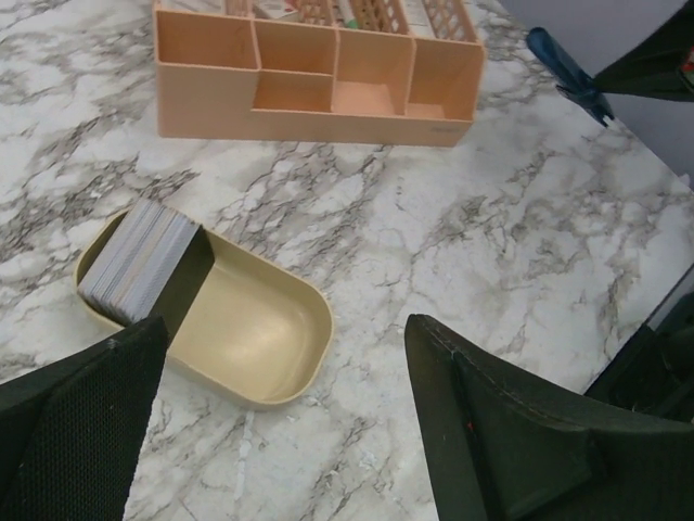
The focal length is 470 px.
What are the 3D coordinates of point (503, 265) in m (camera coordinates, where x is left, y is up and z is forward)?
(-0.159, -0.005, 0.496)

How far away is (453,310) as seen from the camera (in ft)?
1.48

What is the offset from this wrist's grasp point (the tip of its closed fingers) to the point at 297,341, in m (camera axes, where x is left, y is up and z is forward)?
(0.021, -0.046, 0.237)

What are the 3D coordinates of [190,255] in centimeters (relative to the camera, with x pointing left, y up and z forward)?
(11.6, 0.4, 33.8)

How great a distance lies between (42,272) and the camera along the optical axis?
34.3 cm

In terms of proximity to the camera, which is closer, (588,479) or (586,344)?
(588,479)

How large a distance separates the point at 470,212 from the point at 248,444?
325 mm

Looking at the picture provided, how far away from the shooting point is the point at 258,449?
341mm

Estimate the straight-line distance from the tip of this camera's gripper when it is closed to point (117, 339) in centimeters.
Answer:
5.1

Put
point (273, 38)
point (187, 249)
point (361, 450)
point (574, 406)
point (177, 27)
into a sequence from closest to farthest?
point (574, 406) → point (187, 249) → point (361, 450) → point (177, 27) → point (273, 38)

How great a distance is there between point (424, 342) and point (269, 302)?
272mm

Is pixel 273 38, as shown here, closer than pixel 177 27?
No

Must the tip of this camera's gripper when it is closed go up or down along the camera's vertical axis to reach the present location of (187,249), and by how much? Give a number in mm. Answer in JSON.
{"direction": "up", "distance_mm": 29}

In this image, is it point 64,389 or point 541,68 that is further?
point 541,68

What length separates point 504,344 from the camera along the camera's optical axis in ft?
1.49

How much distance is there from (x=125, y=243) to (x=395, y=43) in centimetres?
32.3

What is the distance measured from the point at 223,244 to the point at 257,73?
0.483 ft

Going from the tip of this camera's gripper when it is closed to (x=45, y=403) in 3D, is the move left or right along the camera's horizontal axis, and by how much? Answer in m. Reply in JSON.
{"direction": "left", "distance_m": 0.032}

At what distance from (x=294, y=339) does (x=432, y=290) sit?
0.478ft

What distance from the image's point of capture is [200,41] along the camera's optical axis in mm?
415

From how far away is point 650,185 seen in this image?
2.082ft

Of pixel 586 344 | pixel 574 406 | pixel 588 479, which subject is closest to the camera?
pixel 588 479

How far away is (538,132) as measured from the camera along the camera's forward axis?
2.001 feet

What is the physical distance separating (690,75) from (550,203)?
19.0 centimetres

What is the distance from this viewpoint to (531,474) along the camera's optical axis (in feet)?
0.23

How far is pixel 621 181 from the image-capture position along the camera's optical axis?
0.62 m

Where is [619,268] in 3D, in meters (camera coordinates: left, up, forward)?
(-0.303, -0.009, 0.548)
